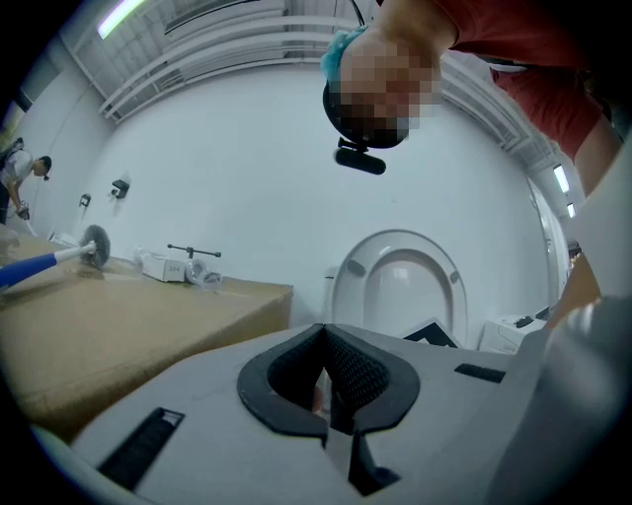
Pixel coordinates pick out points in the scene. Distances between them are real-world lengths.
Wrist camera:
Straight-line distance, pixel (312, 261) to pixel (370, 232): 25 cm.
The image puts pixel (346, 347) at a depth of 8 cm.
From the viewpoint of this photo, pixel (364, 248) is 31 cm away.
